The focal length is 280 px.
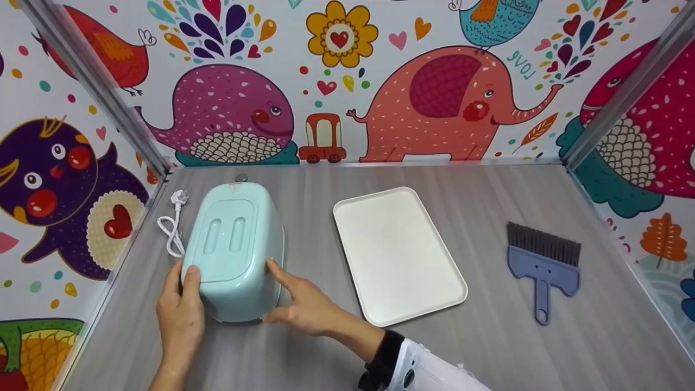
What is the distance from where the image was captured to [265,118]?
0.722m

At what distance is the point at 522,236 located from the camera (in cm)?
65.7

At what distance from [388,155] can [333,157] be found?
164mm

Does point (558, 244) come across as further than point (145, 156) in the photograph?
No

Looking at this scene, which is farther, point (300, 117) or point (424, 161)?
point (424, 161)

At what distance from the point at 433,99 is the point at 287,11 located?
377mm

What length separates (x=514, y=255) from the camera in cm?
62.8

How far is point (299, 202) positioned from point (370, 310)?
1.038 ft

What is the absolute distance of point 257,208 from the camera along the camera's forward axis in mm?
515

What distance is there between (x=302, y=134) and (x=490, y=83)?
18.77 inches

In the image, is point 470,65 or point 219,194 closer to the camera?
point 219,194

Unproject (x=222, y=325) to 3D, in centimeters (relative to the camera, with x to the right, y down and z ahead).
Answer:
(-24.0, 25.6, 53.9)

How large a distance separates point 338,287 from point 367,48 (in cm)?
50.2

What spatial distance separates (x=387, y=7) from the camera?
0.536m

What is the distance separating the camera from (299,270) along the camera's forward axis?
0.614m

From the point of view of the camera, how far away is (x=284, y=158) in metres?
0.830

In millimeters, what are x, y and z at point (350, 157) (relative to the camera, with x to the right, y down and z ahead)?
(8, -97, 834)

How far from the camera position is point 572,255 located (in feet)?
2.052

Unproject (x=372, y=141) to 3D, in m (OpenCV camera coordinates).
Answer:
(0.068, -0.136, 0.789)

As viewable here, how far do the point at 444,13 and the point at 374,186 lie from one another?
411 millimetres

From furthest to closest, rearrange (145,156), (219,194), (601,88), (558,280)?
1. (145,156)
2. (601,88)
3. (558,280)
4. (219,194)

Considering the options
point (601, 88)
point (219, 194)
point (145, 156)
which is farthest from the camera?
point (145, 156)

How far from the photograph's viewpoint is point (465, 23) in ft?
1.837
